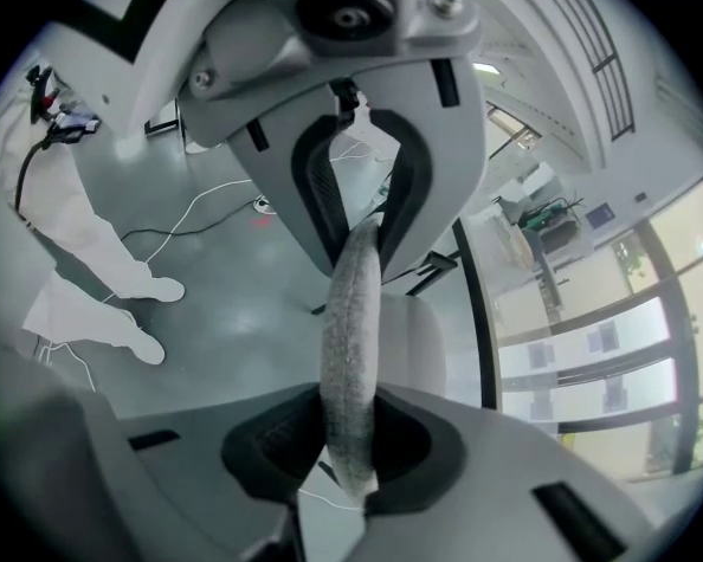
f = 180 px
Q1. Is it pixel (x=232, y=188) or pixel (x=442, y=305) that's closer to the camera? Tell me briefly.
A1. Pixel (x=232, y=188) is nearer the lens.

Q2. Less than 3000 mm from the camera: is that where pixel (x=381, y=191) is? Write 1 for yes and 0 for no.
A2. 1

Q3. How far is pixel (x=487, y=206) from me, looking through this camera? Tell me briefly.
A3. Close to 560 mm.

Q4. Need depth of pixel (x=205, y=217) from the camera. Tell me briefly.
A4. About 809 mm from the camera.

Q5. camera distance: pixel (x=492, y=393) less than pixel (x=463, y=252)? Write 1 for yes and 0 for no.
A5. 1

